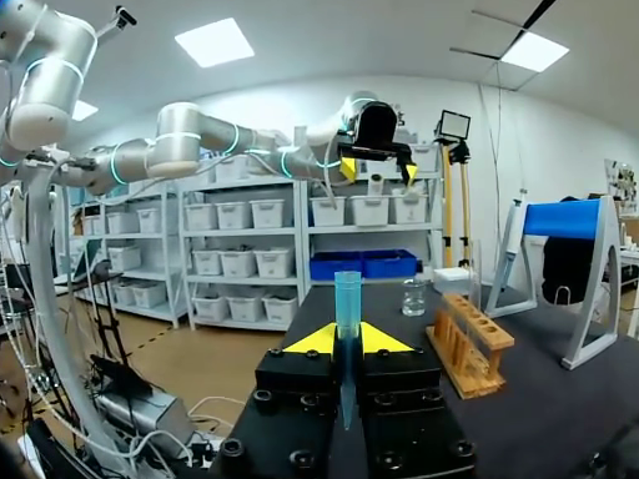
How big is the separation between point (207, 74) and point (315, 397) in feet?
10.353

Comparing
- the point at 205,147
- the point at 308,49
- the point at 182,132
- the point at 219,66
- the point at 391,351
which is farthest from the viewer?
the point at 219,66

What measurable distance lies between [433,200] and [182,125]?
224.2 cm

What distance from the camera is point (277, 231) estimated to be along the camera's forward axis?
2.155 meters

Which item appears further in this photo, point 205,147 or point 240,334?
point 240,334

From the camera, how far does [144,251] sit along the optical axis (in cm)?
284.5

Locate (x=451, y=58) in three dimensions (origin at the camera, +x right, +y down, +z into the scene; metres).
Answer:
(1.275, -1.842, 1.943)

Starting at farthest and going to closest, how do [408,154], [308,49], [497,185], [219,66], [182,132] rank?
[497,185], [219,66], [308,49], [182,132], [408,154]

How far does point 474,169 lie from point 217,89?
10.280 feet

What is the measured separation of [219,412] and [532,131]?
4059 millimetres

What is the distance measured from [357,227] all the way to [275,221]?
0.686m

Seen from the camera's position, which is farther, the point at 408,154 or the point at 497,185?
the point at 497,185

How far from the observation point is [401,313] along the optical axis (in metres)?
0.641

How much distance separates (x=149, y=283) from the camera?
2.629 metres

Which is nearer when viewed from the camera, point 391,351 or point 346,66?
point 391,351

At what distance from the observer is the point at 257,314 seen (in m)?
2.288

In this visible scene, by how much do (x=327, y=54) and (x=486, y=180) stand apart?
212.1cm

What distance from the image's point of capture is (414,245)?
252.5 cm

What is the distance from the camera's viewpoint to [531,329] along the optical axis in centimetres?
39.4

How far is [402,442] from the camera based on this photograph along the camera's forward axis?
5.7cm

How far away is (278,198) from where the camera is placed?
8.307 ft

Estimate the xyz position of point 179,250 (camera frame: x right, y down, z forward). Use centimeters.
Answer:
(-154.7, 12.5, 260.1)

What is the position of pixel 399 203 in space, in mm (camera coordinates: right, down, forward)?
(631, -281, 1995)
